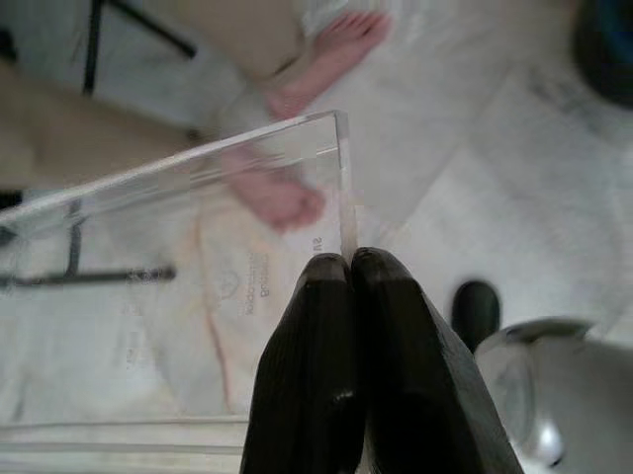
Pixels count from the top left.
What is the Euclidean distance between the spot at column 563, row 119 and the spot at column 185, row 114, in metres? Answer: 0.68 m.
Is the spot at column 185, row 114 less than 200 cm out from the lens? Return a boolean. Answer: True
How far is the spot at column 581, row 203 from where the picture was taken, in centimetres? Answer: 58 cm.
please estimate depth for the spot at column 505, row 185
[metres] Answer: 0.60 m.
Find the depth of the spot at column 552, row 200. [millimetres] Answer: 590 mm.
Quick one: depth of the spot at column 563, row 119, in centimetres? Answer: 59 cm.
